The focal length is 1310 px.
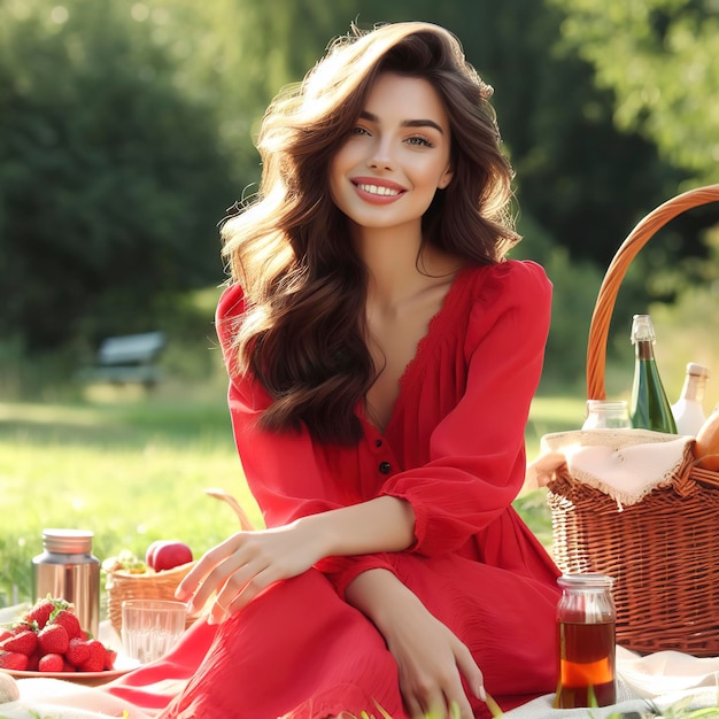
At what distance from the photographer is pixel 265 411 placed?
3.07 meters

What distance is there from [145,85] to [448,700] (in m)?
21.3

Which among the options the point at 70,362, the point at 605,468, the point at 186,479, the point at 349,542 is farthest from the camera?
the point at 70,362

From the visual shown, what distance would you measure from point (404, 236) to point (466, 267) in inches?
6.9

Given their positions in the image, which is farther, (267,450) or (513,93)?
(513,93)

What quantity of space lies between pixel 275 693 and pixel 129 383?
17548mm

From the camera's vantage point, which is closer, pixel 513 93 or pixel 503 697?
pixel 503 697

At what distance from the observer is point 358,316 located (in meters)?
3.30

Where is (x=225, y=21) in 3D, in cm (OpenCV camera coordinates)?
(-207, -522, 2016)

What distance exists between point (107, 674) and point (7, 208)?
19.1m

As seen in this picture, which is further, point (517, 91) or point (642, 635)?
point (517, 91)

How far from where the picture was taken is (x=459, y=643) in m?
2.56

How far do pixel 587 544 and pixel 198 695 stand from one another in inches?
53.6

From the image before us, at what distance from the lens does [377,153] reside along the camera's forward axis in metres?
3.13

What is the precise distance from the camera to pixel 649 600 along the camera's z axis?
11.1 feet

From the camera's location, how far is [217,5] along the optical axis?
803 inches

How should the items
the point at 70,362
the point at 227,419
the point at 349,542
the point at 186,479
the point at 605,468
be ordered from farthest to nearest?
the point at 70,362
the point at 227,419
the point at 186,479
the point at 605,468
the point at 349,542

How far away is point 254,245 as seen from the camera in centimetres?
347

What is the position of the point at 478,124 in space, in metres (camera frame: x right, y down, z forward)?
(0.29, -0.58, 3.21)

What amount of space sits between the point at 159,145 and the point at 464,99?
793 inches

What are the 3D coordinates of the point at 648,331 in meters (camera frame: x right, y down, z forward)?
(0.80, -0.08, 3.61)

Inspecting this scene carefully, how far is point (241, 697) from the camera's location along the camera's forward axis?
97.8 inches

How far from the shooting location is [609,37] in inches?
616
